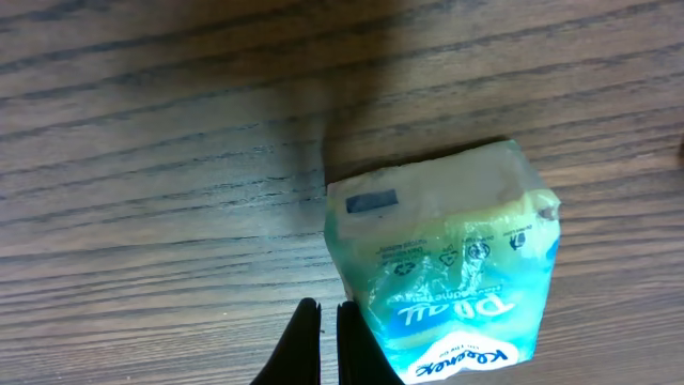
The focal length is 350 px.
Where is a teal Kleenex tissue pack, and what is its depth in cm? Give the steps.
Position in the image: (449, 279)
Edges: (345, 290), (559, 241)
Size in the image = √((559 − 345)² + (290 − 241)²) = 220 px
Physical size ≈ 4.9 cm
Distance from the camera = focal length × physical size ÷ size in the image = 350 × 4.9 ÷ 220 = 7.8 cm
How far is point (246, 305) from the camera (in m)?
0.124
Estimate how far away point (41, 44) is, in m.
0.069
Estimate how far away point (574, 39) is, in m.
0.078
